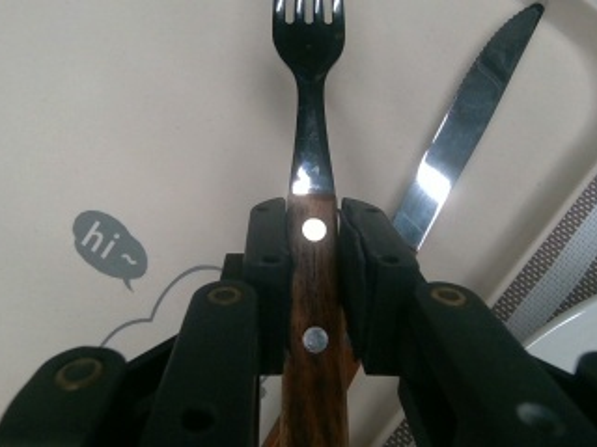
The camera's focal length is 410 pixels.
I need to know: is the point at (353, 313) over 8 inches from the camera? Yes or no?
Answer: no
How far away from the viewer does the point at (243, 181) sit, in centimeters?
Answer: roughly 14.8 centimeters
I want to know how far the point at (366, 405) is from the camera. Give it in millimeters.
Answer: roughly 138 millimeters
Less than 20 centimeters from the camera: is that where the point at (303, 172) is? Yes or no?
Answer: yes
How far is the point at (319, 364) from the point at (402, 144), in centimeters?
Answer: roughly 9.5 centimeters
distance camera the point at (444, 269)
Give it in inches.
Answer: roughly 5.8 inches
